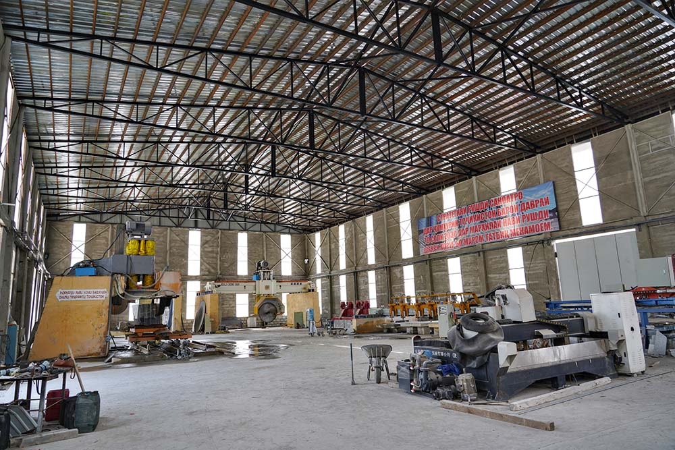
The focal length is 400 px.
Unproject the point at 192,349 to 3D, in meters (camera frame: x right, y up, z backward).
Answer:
(-5.98, -5.11, -16.58)

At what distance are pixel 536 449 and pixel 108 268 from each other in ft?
45.7

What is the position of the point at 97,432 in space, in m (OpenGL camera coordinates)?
(-3.37, -2.92, -5.67)

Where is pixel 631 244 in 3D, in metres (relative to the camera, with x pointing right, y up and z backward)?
(12.54, -0.83, -17.19)

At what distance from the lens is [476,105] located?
732 inches

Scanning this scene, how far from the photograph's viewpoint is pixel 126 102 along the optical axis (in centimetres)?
1597

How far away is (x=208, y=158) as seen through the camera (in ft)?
79.9

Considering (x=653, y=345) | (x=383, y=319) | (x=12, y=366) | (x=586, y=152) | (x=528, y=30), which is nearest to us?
(x=12, y=366)

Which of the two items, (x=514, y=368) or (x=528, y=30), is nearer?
(x=514, y=368)

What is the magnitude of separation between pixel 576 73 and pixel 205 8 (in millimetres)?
13962

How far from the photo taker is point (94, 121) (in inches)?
723

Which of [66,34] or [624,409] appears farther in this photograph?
[66,34]

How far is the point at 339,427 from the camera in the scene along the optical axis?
219 inches

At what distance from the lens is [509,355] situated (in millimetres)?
6387

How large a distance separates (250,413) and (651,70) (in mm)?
18417

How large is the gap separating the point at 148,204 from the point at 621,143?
3296cm

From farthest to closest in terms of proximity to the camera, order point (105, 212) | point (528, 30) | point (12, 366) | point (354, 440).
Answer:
point (105, 212)
point (528, 30)
point (12, 366)
point (354, 440)

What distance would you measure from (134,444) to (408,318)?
64.2 ft

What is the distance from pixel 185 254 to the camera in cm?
3609

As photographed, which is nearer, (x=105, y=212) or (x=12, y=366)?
(x=12, y=366)

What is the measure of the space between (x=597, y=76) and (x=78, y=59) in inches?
765

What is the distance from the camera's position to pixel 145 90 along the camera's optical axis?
16.2 metres

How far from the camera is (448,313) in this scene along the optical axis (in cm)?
1697
